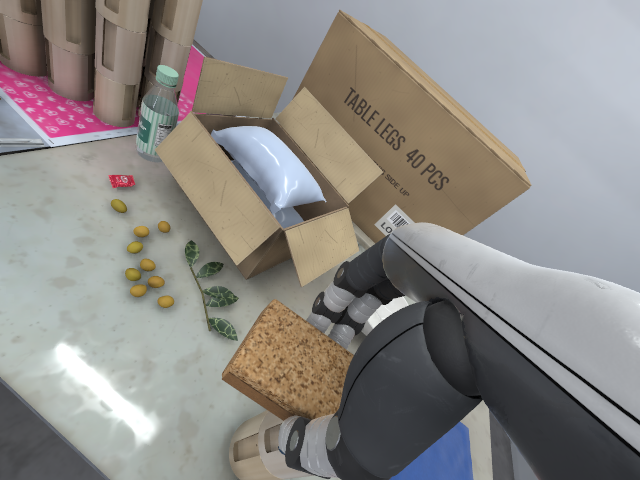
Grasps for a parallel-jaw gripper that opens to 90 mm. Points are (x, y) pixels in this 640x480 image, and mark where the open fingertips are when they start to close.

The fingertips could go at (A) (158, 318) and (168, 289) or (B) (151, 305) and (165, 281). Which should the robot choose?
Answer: A

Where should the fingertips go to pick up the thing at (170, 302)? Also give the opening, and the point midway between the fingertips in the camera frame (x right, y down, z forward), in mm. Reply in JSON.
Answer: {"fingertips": [[159, 315], [168, 292]], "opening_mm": 38, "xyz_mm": [-231, 94, 415]}

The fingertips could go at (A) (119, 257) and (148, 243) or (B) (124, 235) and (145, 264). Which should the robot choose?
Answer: A

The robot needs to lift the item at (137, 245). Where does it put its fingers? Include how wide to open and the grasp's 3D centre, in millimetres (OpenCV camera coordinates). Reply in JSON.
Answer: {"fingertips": [[125, 241], [144, 257]], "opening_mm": 38, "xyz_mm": [-291, 15, 440]}

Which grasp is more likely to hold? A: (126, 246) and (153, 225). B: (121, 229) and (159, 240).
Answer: B

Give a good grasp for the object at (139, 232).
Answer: [[130, 225], [151, 243]]

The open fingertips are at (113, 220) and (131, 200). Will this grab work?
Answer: Yes

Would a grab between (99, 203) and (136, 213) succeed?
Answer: Yes

